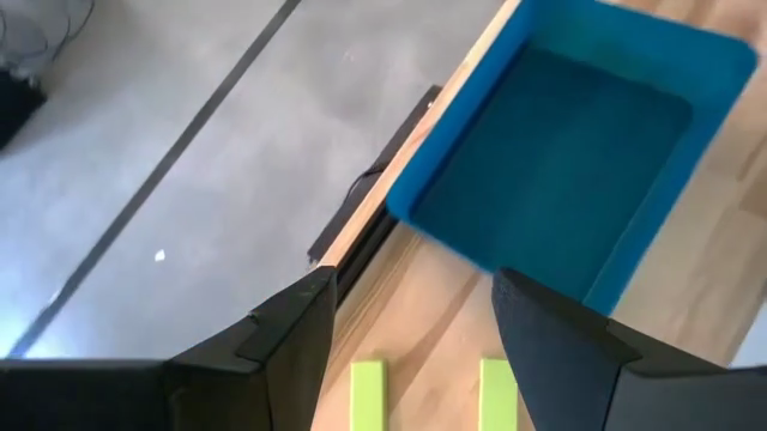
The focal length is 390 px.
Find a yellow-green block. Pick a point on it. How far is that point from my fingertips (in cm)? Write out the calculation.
Where the fingertips would meet: pixel (422, 287), depth ≈ 11.0 cm
Yellow-green block: pixel (368, 371), depth ≈ 33.5 cm
Forward = object depth − fingertip depth = 33.5 − 11.0 = 22.5 cm
Right of the fingertips ≈ -2.5 cm
Down from the fingertips ≈ 11.3 cm
Distance = √(forward² + right² + down²) = √(22.5² + (-2.5)² + 11.3²) = 25.3 cm
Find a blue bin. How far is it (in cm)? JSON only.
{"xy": [544, 177], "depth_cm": 35.9}
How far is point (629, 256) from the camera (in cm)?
29.7
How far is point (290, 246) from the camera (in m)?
1.365
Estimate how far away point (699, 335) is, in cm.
29.4
